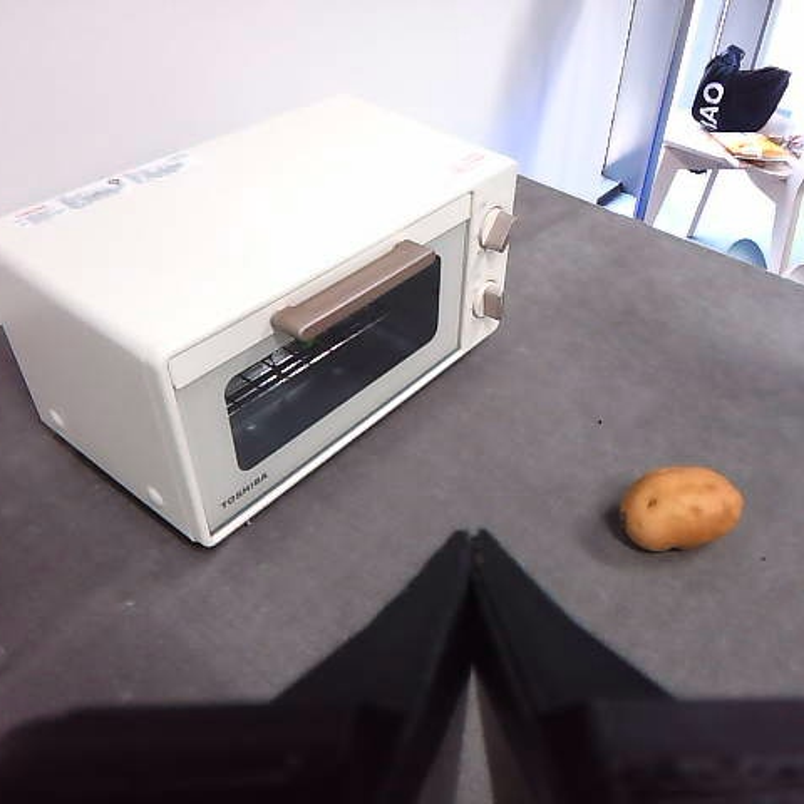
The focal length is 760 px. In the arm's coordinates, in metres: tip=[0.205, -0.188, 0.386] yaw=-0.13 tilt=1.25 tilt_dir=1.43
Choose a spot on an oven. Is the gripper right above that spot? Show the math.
Oven: pixel (255, 302)
Going straight down, the gripper lands: below the picture
Error right in the picture ≈ -0.128 m
Error up in the picture ≈ 0.329 m
Picture right, in the arm's axes = (cos(yaw), sin(yaw)) = (cos(-0.13), sin(-0.13)) = (0.992, -0.130)
Picture up, in the arm's axes = (-sin(yaw), cos(yaw)) = (0.130, 0.992)
Move = error right * picture right + error up * picture up = -0.128 * (0.992, -0.130) + 0.329 * (0.130, 0.992) = (-0.084, 0.343) m
Goal = tip + move = (0.205, -0.188) + (-0.084, 0.343) = (0.121, 0.155) m
Length of the move = sqrt((-0.084)^2 + 0.343^2) = 0.353 m
Lined up (within 0.02 m)? 0.353 >= 0.02, so no
